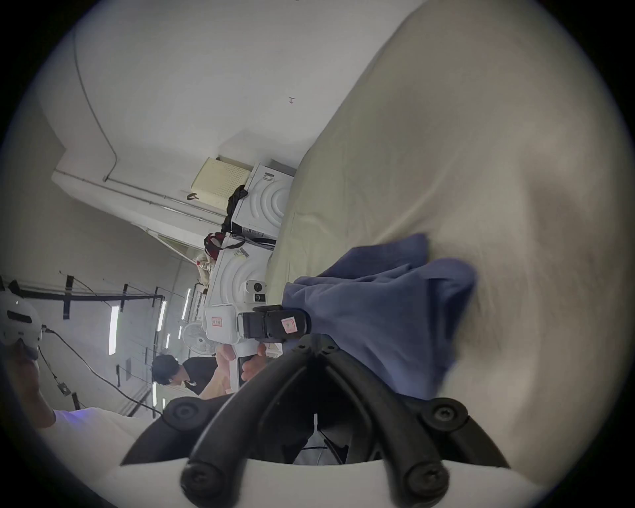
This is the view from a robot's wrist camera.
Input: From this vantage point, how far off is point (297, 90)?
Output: about 81.0 cm
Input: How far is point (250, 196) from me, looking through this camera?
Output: about 126.4 cm
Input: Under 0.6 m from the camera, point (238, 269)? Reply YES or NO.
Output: NO
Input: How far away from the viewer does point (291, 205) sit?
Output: about 99.3 cm
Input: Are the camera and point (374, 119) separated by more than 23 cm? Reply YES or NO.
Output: YES
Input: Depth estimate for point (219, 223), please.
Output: about 194.8 cm
